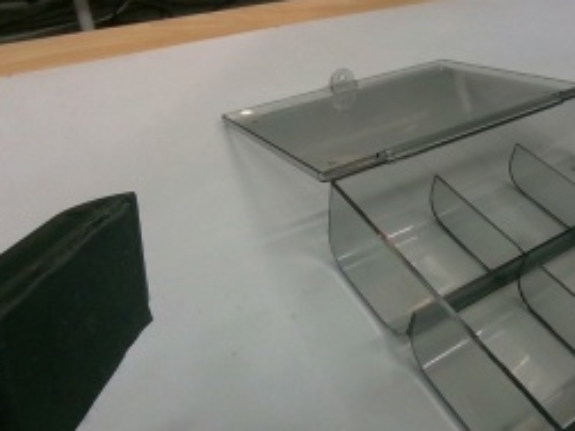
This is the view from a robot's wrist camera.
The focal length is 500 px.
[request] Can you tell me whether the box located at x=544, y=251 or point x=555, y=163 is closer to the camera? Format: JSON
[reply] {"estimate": "box located at x=544, y=251"}
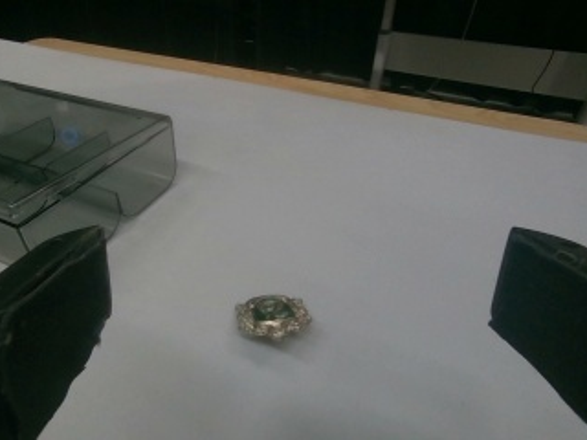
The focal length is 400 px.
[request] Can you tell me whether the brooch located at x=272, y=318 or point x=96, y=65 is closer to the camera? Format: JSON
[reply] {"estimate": "brooch located at x=272, y=318"}
